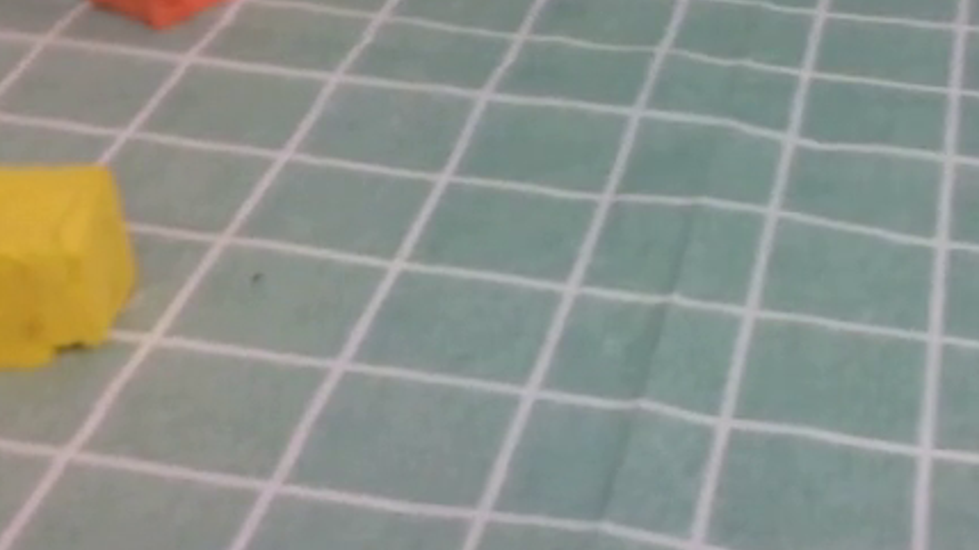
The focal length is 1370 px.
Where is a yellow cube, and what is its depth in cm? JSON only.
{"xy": [44, 238], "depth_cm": 32.5}
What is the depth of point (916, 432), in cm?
33.9
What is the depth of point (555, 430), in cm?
33.4
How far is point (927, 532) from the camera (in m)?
0.315
